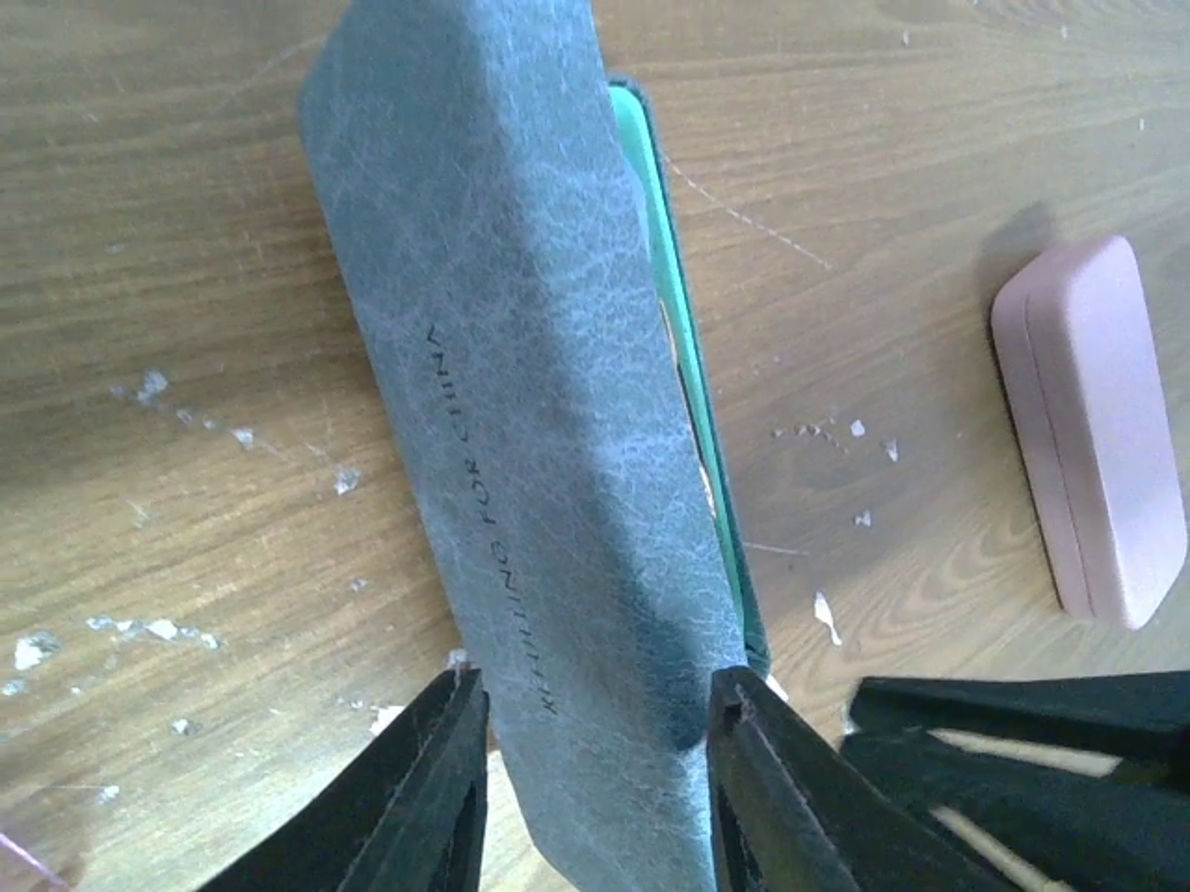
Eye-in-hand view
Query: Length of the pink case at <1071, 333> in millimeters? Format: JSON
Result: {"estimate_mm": 164}
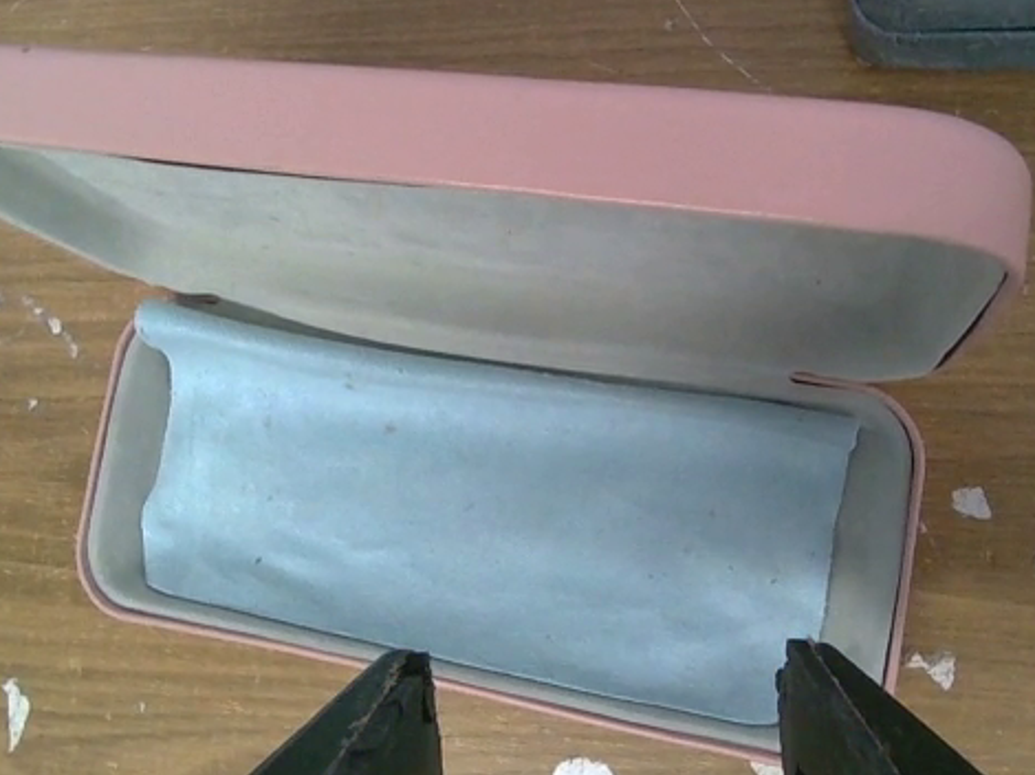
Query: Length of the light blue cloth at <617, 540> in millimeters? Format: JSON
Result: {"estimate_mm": 142}
